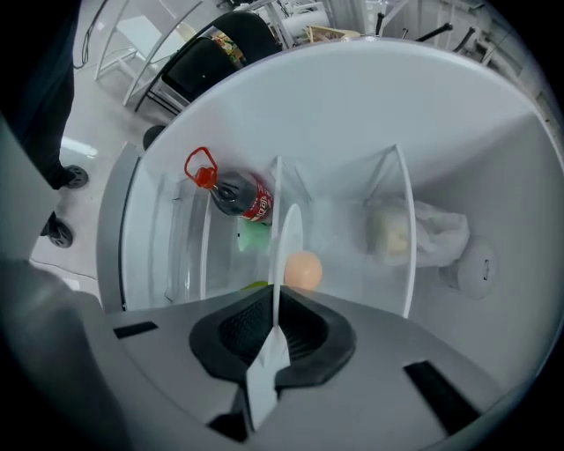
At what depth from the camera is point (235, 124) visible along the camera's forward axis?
15.3 centimetres

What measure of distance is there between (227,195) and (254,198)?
57 millimetres

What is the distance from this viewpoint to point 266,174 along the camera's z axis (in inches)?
11.10

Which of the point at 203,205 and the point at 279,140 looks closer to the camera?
the point at 279,140

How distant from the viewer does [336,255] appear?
0.425m

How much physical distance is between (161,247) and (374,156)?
1.685ft

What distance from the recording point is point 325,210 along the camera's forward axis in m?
0.454

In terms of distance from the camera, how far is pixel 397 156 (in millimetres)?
159

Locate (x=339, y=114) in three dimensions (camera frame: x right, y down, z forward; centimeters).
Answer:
(7.1, -13.3, 13.0)

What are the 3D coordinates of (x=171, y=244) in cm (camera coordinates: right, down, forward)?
(-28.1, 5.5, 27.8)

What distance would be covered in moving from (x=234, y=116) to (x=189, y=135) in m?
0.086

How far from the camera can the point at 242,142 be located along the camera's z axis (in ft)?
0.616

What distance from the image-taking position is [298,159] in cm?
23.2

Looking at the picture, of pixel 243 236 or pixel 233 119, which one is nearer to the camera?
pixel 233 119

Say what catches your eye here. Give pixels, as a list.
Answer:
- pale bag (441, 236)

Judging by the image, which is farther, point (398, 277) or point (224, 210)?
point (398, 277)

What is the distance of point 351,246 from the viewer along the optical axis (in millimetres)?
414

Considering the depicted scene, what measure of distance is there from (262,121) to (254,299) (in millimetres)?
199
